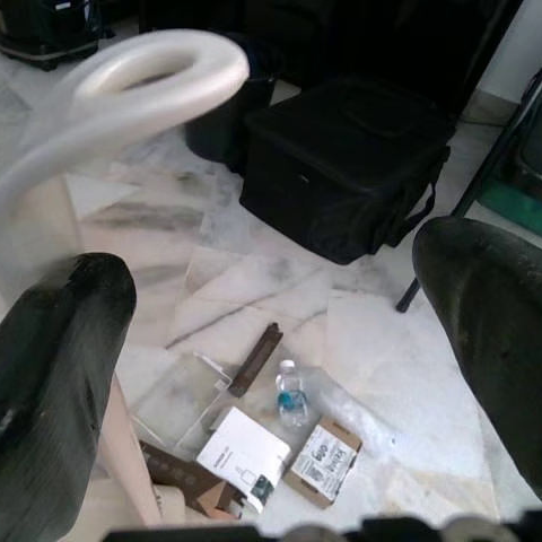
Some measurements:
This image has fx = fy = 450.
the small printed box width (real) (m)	0.081
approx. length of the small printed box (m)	0.127
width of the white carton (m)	0.126
